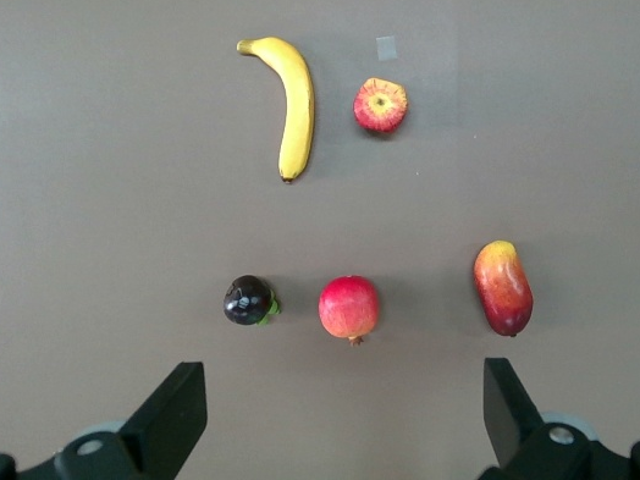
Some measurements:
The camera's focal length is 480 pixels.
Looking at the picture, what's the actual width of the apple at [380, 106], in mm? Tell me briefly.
Something like 61 mm.
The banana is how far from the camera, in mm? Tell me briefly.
Approximately 590 mm.
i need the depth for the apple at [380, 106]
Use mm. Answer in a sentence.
That's 558 mm.
